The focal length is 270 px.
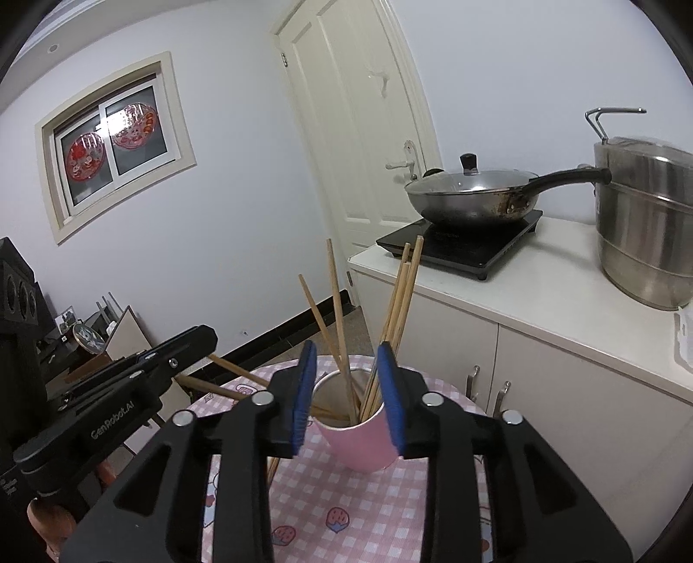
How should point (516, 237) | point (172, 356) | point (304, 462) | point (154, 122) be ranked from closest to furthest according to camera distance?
point (172, 356) → point (304, 462) → point (516, 237) → point (154, 122)

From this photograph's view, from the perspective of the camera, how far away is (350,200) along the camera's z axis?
143.9 centimetres

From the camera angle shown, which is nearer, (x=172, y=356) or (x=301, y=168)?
(x=172, y=356)

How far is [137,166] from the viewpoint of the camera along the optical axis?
3.700 ft

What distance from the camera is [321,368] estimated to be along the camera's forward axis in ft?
1.457

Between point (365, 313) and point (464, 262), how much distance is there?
337mm

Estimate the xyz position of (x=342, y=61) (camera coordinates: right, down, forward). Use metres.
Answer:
(-0.013, -1.007, 0.913)

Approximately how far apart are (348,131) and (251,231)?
2.666 feet

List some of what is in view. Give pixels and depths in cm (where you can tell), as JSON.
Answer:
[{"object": "pink cup", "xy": [362, 442], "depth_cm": 22.0}, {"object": "chopsticks", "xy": [396, 299]}]

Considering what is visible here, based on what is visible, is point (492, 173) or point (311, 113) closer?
point (492, 173)

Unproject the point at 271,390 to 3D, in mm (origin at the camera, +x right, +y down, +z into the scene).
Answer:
(-25, 36, 83)

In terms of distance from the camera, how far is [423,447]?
0.064 metres

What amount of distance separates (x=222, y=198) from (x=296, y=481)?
1502 millimetres

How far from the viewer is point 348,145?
121.6cm

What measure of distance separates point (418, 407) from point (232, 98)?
1.778m

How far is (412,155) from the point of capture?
912mm

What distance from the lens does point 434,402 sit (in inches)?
3.02

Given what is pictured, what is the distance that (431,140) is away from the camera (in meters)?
0.809
